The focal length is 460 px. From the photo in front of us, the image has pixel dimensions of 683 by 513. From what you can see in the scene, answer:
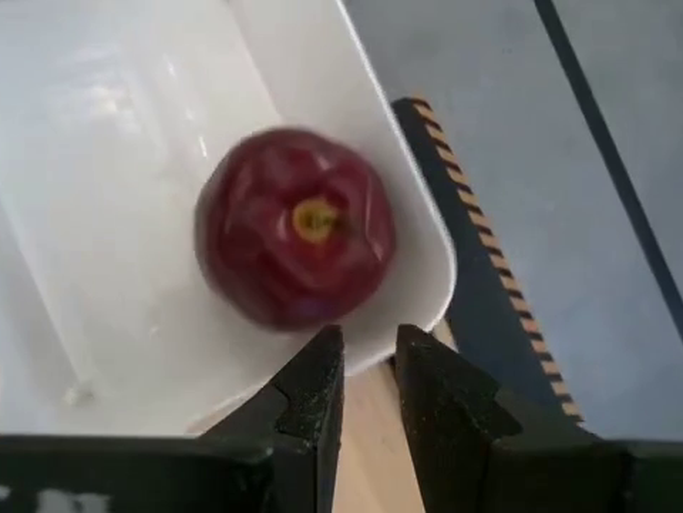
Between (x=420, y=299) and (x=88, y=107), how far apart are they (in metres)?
0.164

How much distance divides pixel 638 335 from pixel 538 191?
0.545m

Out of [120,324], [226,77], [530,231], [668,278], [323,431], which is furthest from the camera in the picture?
[668,278]

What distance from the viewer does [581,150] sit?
140.5cm

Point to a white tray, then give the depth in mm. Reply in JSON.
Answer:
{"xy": [77, 214], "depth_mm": 191}

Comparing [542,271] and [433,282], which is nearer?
[433,282]

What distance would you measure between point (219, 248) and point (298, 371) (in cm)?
6.9

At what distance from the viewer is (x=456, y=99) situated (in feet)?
4.095

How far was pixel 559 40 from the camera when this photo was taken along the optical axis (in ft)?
4.668

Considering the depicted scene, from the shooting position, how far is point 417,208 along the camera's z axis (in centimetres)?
15.5

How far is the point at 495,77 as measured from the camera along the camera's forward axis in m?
1.314

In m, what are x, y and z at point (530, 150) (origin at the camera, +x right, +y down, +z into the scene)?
(0.534, -0.300, 1.328)

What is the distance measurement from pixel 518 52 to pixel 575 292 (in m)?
0.715

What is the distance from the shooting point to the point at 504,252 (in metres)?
1.251

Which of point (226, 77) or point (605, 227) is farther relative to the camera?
point (605, 227)

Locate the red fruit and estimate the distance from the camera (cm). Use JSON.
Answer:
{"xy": [295, 227], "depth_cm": 14.0}

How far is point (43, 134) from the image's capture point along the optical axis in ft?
0.625

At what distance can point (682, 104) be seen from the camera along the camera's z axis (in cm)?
156.7

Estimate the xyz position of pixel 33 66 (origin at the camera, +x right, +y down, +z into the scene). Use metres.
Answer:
(-0.133, -0.082, 0.193)
